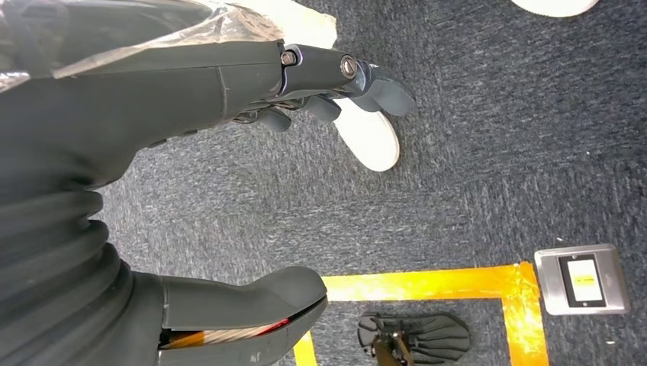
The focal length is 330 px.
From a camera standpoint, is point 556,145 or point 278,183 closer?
point 556,145

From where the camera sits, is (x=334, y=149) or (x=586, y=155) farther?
(x=334, y=149)

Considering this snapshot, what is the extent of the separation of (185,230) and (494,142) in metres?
0.824

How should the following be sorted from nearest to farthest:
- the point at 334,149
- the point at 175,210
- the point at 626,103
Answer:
1. the point at 626,103
2. the point at 334,149
3. the point at 175,210

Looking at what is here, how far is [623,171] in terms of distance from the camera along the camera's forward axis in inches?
21.01

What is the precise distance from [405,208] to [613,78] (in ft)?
1.331

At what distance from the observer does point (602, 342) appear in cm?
56.0

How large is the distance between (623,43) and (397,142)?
1.273 feet

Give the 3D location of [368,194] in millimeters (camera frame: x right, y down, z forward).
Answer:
(96, 20, 717)

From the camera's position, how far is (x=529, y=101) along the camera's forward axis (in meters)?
0.580

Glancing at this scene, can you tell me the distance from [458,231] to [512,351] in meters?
0.243

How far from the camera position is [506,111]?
597 mm

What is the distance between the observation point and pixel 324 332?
0.785 meters

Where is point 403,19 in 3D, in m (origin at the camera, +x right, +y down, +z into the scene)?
(0.159, -0.334, 0.660)

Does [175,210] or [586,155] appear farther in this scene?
[175,210]

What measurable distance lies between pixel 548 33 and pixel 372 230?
1.584 ft

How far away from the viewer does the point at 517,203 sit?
0.599 metres

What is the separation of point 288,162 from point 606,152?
0.607 m

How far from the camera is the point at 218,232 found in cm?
90.0

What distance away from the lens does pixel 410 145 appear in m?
0.671

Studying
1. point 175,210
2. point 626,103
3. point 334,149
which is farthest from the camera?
point 175,210

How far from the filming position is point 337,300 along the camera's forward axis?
765mm

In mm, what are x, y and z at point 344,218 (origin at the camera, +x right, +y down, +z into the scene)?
(46, 73, 743)
